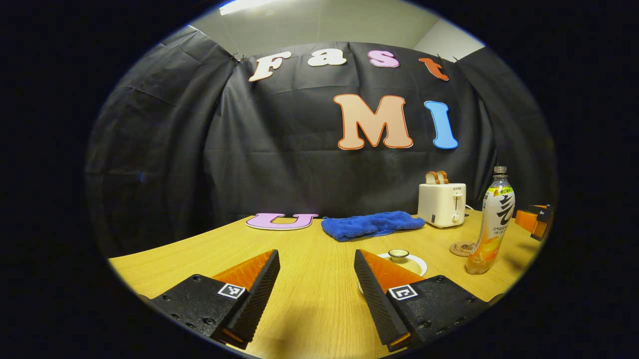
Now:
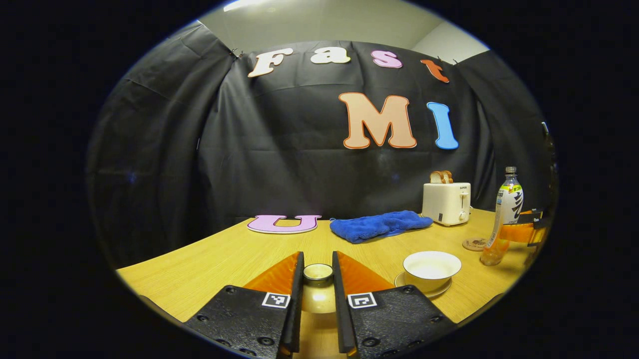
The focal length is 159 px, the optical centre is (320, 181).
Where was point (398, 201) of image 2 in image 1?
[395, 201]
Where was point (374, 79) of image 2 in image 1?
[370, 79]
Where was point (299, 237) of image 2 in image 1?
[290, 234]
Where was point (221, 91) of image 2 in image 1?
[224, 96]
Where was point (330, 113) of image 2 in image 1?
[326, 115]
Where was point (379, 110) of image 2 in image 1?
[374, 111]
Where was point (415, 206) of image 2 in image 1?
[411, 207]
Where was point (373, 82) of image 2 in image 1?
[369, 83]
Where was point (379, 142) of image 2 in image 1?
[374, 143]
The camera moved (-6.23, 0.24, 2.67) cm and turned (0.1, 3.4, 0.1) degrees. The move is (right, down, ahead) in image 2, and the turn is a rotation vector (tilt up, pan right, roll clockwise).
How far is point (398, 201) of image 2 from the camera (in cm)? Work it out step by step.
Same point in image 1: (395, 201)
Lens distortion: too large to triangulate
Estimated depth ≈ 71.2 cm
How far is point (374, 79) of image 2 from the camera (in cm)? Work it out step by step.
Same point in image 1: (370, 79)
Lens distortion: too large to triangulate
Estimated depth ≈ 67.6 cm
